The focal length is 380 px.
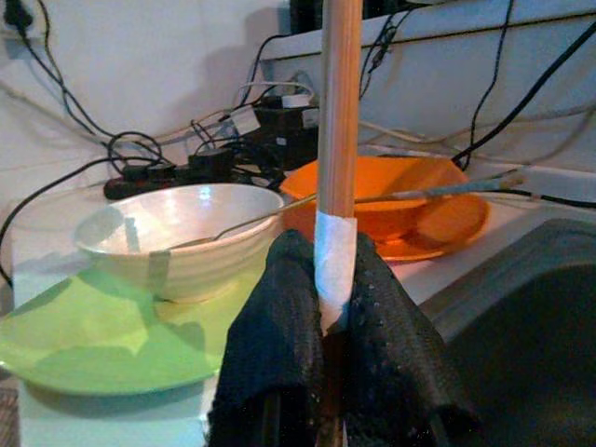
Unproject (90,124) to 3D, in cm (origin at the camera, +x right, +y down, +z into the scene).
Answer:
(-35.8, -16.5, 64.2)

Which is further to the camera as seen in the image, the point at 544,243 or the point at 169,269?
the point at 544,243

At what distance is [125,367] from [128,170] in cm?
43.0

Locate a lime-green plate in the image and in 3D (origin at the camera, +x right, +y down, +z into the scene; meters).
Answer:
[103,339], at (-0.128, 0.079, 0.245)

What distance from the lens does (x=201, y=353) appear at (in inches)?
8.55

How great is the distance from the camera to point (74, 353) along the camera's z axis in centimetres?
23.2

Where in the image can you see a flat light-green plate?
[85,339]

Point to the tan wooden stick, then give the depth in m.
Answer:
(339, 120), 0.069 m

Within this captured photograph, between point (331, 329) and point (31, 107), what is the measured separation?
27.53 inches

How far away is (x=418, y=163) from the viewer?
41.9cm

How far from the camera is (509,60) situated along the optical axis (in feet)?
1.363

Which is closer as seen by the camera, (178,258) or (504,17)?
(178,258)

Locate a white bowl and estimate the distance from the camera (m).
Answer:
(176, 229), 0.337 m

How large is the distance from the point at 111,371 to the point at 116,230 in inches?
5.26

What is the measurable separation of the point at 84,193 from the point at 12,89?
181mm

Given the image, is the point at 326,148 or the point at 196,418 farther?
the point at 196,418

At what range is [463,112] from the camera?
47.4cm

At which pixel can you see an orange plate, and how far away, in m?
[454, 223], 0.359 m

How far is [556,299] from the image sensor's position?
0.978ft

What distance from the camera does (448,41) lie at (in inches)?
18.50

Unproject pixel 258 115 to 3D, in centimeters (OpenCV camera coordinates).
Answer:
(-7.0, -18.7, 66.6)

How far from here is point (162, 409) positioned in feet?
0.636
